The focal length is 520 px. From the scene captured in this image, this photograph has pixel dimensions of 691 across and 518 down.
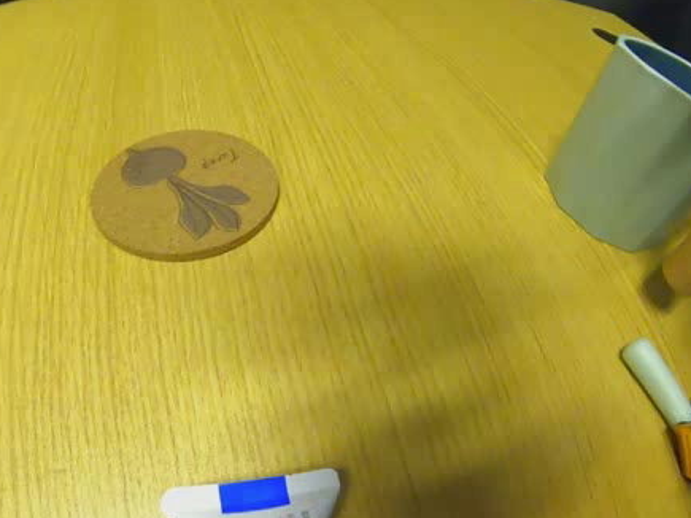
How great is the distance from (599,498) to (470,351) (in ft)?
0.267

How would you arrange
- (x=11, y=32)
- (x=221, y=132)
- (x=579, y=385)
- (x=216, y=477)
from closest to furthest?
(x=216, y=477), (x=579, y=385), (x=221, y=132), (x=11, y=32)

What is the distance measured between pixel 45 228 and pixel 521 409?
210mm

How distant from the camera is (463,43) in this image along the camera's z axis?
0.372m

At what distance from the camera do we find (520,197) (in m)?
0.247

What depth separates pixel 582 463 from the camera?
0.524ft

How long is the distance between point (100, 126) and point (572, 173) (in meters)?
0.244

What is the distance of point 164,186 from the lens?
210 mm

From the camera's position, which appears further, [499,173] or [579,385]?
[499,173]

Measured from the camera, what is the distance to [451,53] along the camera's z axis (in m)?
0.353

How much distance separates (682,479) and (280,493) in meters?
0.169

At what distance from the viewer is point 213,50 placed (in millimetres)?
315

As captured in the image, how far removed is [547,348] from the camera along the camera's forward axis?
190mm

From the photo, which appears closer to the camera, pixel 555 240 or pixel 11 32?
pixel 555 240

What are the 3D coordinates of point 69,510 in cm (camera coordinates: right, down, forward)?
(-8.4, 8.6, 12.0)

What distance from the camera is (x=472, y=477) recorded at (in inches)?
5.94

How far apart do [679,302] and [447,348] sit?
0.145 meters

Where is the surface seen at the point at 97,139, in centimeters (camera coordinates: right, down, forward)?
(-12.4, -7.6, 23.6)

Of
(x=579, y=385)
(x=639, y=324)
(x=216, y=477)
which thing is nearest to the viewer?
(x=216, y=477)

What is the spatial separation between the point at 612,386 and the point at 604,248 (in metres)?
0.085

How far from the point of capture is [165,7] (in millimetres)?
369

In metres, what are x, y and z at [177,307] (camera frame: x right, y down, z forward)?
(-0.061, 0.019, 0.176)
